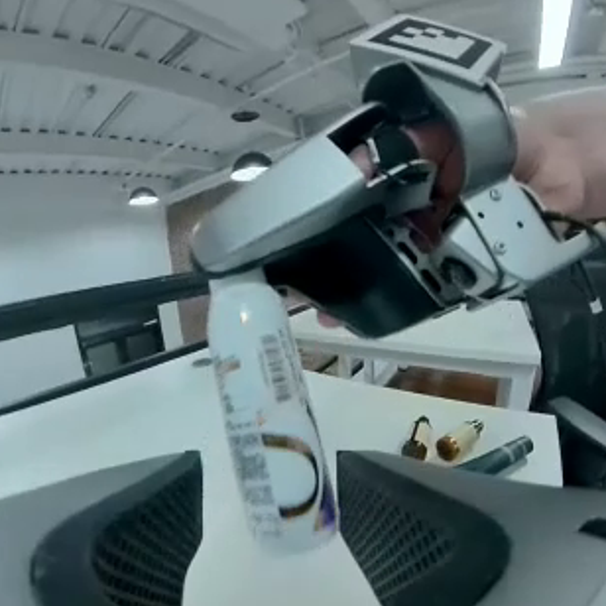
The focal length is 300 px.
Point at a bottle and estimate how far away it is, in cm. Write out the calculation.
Pixel: (270, 424)
Edge pixels: (224, 424), (307, 403)
Apparent span = √((307 − 224)² + (424 − 403)²) = 86 px
True span ≈ 3.7 cm
Distance = focal length × true span ÷ apparent span = 300 × 3.7 ÷ 86 = 12.9 cm
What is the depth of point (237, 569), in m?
0.206
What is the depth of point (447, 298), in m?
0.147
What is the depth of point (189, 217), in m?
6.162
